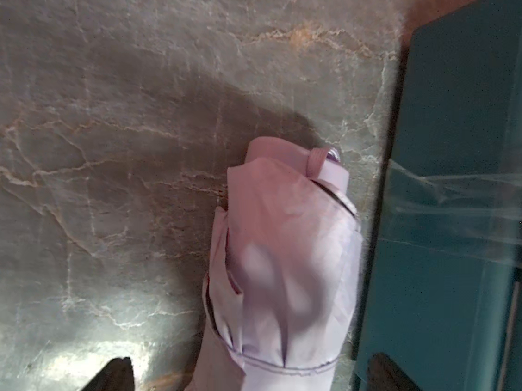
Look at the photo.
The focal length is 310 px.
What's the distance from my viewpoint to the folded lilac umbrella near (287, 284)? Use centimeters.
10.5
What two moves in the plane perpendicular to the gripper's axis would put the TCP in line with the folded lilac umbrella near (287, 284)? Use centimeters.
right 1.3 / up 1.5
